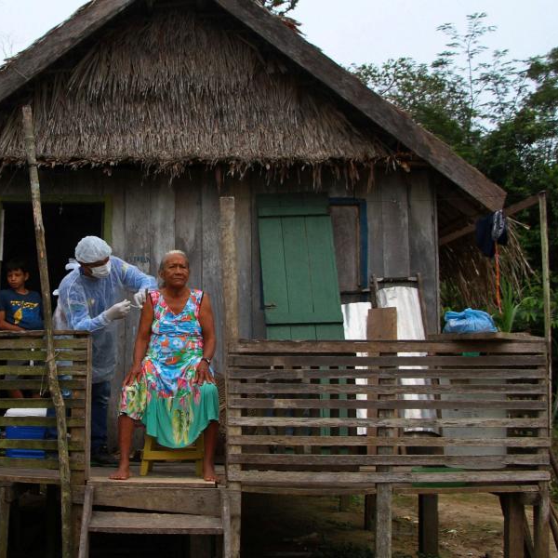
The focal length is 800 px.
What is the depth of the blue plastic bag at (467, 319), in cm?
549.2
